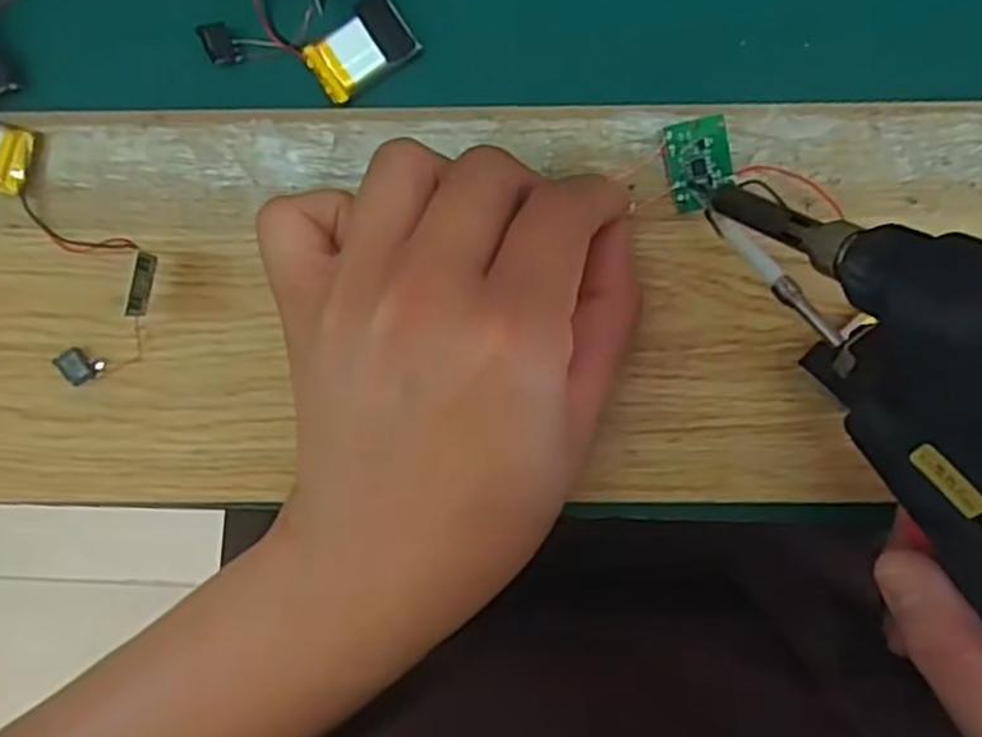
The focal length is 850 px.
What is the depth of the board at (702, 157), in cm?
24.7
